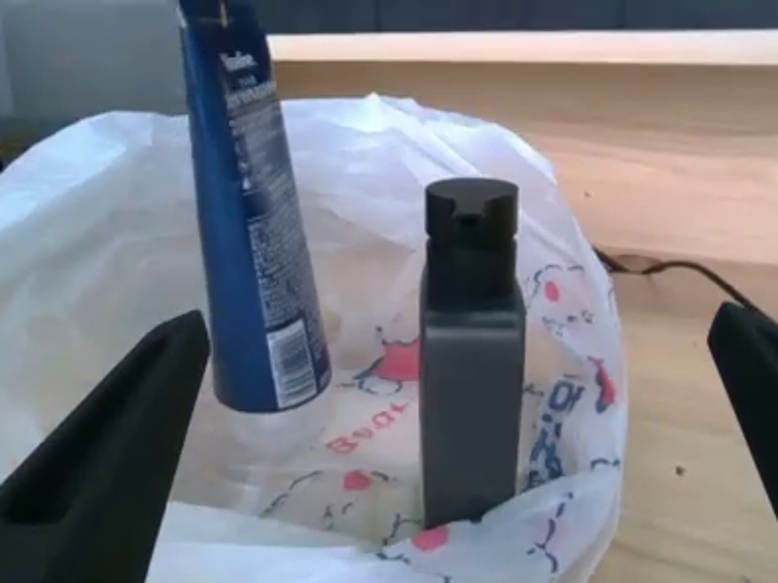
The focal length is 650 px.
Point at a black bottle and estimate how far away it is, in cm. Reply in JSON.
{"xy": [472, 303], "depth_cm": 21.5}
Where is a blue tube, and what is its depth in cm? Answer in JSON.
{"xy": [271, 358], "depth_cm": 28.1}
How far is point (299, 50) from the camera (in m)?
0.517
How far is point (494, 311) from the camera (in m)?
0.212
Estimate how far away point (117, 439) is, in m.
0.087
